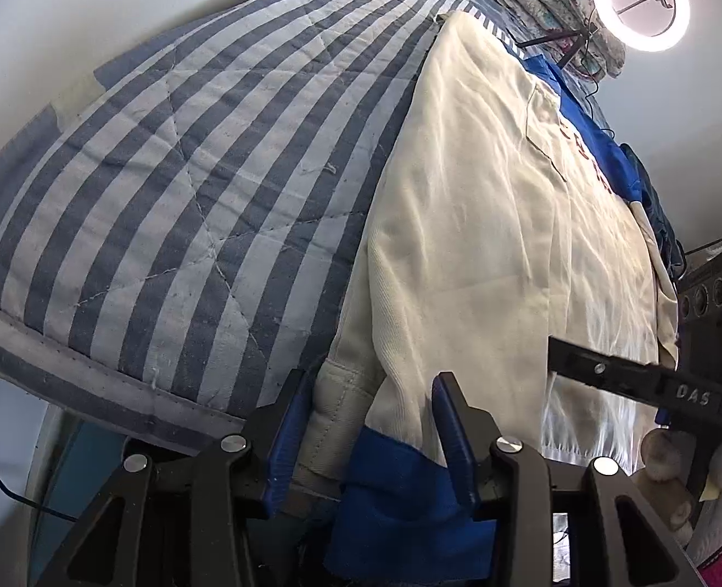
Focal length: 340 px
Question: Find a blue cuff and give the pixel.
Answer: <401, 502>

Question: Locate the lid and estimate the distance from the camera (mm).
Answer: The camera can't see the lid from here.

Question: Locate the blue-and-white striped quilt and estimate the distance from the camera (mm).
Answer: <166, 211>, 124 mm

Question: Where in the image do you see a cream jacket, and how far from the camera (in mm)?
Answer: <478, 232>, 199 mm

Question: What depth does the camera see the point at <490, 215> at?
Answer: about 209 mm

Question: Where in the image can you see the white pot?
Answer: I don't see any white pot in this image.

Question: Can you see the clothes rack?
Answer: no

